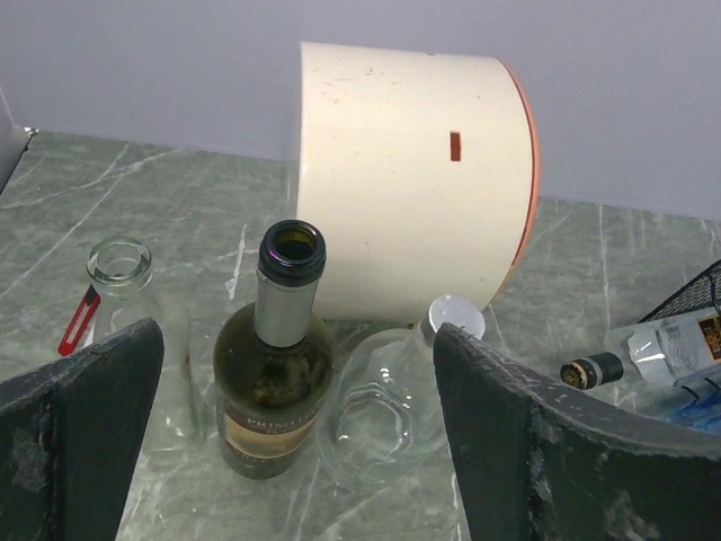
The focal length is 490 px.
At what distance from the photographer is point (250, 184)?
0.61 meters

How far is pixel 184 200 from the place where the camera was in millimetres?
571

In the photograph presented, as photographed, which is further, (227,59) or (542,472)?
(227,59)

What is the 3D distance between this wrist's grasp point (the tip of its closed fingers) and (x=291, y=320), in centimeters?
8.5

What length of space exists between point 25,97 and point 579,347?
2.385ft

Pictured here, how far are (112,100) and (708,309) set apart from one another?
2.308ft

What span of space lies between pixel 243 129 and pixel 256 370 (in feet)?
1.41

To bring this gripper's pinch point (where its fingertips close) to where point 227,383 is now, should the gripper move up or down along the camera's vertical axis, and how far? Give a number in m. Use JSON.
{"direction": "down", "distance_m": 0.046}

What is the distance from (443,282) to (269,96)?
1.115 feet

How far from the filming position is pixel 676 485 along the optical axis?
0.175 ft

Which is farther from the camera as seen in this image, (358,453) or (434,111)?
(358,453)

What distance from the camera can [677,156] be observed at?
0.67 m

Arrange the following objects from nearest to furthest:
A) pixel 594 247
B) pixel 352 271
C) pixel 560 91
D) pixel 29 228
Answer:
pixel 352 271 → pixel 29 228 → pixel 560 91 → pixel 594 247

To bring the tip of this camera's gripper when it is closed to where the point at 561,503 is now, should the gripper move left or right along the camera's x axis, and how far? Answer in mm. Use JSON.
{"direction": "right", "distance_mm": 50}

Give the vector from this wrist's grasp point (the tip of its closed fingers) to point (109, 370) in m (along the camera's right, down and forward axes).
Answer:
(-0.037, 0.004, -0.043)

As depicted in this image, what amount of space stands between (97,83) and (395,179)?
432mm

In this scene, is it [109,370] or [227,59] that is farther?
[227,59]

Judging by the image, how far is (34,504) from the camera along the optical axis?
3.00 inches

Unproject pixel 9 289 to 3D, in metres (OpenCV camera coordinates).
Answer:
(-0.355, 0.019, 0.458)

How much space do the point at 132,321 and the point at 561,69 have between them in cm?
53.9

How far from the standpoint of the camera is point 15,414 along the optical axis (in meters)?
0.07

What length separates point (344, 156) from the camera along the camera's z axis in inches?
12.93

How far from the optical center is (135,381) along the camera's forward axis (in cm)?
12.2

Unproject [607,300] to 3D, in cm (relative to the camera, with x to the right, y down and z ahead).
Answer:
(30.3, 3.7, 62.5)

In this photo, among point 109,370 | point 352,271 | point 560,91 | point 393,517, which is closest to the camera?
point 109,370

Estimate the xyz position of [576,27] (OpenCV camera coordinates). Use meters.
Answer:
(0.226, -0.256, 0.533)

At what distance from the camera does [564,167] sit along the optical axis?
0.68 m
